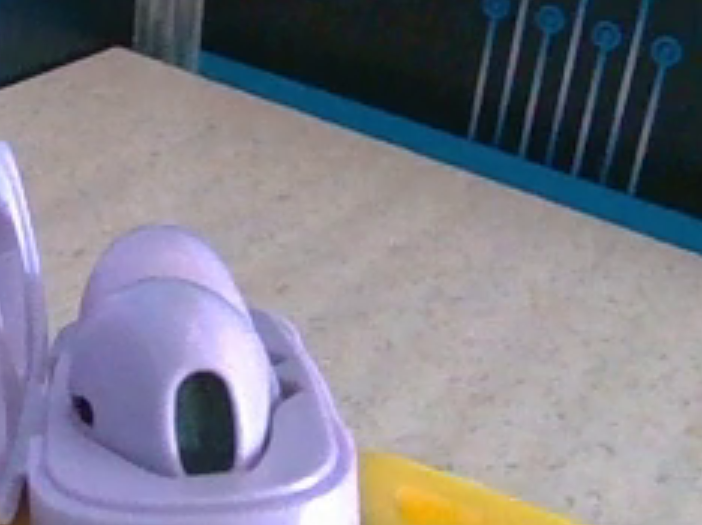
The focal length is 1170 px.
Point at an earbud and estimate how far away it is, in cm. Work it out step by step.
Position in the image: (169, 370)
Opposite edges: (67, 360), (262, 344)
Size in the image = sqrt((262 - 67)^2 + (360 - 344)^2) = 196 px
Real size ≈ 1.2 cm
Distance = focal length * real size / size in the image = 1170 * 1.2 / 196 = 7.2 cm
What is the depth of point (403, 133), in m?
0.804
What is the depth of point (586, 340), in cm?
56.6
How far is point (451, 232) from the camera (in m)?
0.659
